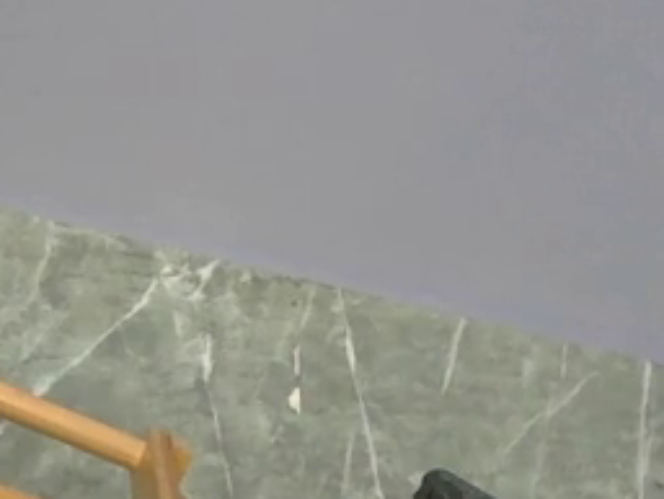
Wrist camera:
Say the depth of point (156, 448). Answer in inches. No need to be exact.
In camera coordinates, point (156, 448) has a depth of 16in.

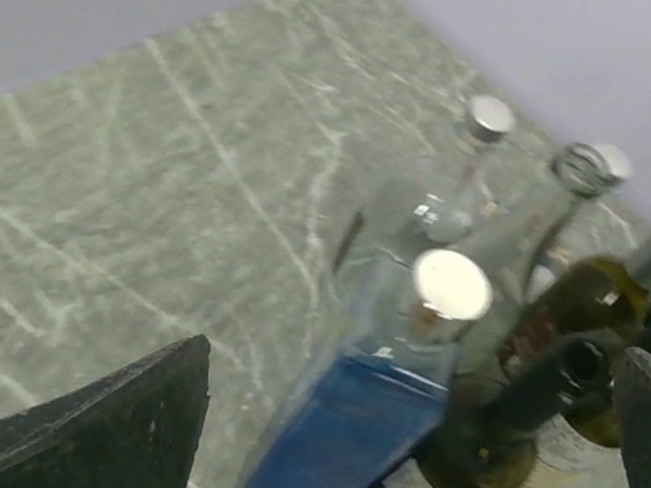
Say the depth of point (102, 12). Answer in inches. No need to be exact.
In camera coordinates, point (102, 12) has a depth of 27in.

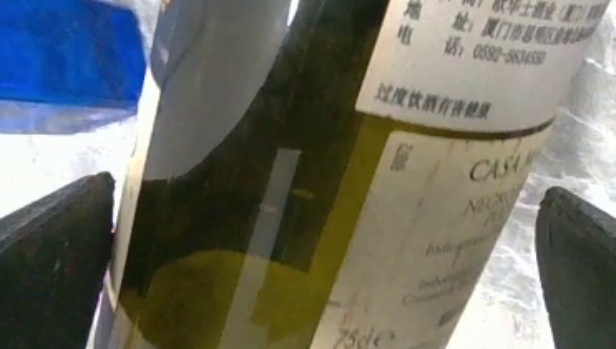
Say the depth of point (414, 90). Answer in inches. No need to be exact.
In camera coordinates, point (414, 90) has a depth of 4in.

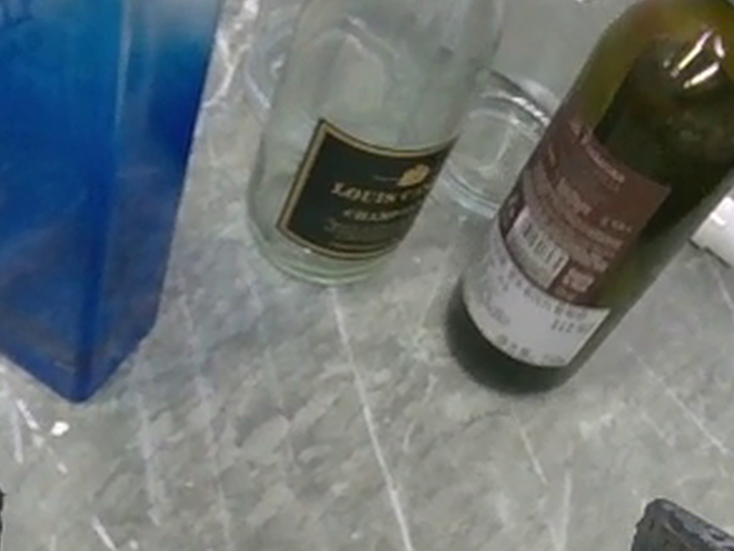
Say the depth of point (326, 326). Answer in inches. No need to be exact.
In camera coordinates, point (326, 326) has a depth of 21in.

